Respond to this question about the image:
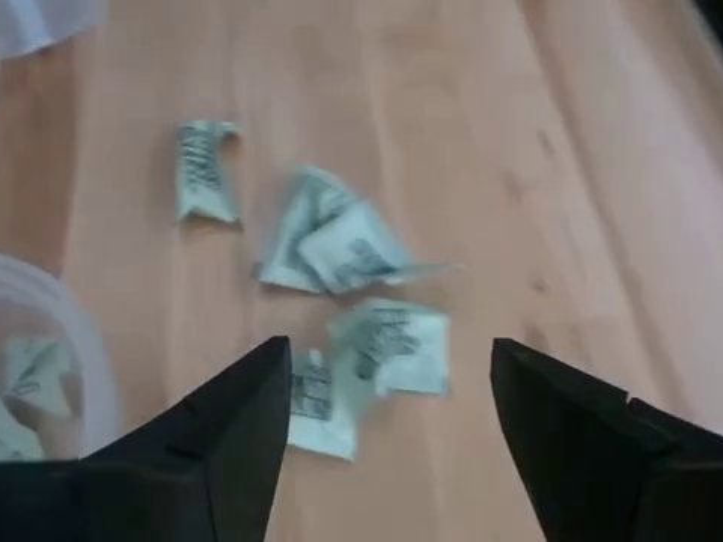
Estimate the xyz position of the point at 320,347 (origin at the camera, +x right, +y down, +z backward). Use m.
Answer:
(-0.016, 0.029, -0.185)

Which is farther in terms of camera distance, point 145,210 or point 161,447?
point 145,210

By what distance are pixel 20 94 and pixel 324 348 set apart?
0.643ft

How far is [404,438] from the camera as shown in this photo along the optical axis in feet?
0.565

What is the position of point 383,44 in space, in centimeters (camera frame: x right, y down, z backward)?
(1.1, -12.0, -25.9)

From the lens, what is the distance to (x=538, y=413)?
0.086 meters

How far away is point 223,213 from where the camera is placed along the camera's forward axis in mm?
205

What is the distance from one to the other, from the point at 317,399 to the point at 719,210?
0.198m

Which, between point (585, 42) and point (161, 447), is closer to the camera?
point (161, 447)

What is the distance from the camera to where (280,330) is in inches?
7.36

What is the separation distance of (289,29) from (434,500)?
23.6cm

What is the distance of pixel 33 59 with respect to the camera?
241mm

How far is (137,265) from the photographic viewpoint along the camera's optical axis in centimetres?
19.5

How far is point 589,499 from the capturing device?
0.072 m

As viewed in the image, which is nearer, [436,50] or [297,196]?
[297,196]

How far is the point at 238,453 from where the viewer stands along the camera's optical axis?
0.070m

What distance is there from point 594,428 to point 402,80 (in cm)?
21.4
